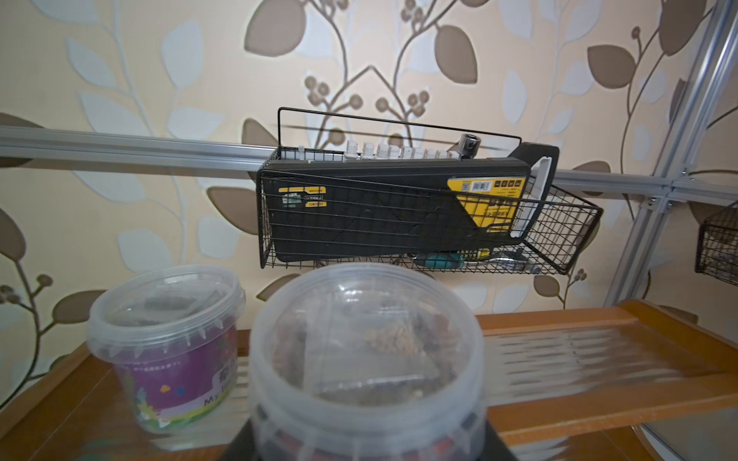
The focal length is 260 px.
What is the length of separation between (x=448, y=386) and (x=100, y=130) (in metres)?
0.471

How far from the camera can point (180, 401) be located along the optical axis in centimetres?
13.6

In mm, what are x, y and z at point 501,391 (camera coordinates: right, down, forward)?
(92, 104, 178)

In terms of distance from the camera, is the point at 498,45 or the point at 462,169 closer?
the point at 462,169

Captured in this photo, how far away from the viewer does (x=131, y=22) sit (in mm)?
308

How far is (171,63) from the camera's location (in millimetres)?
323

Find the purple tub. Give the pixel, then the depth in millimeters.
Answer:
(171, 350), 120 millimeters

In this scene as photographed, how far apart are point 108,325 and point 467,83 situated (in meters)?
0.464

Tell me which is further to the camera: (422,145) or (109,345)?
(422,145)

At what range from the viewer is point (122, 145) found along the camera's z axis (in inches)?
12.46

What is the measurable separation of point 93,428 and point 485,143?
509 mm

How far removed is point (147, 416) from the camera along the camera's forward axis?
0.444 feet

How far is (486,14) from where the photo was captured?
0.375 m

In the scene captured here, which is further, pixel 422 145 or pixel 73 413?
pixel 422 145

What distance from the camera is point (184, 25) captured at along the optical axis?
318 mm

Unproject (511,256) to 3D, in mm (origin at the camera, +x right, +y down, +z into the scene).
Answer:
(173, 30, 312)

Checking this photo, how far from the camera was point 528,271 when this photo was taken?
31.3 cm

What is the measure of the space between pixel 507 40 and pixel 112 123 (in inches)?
22.01
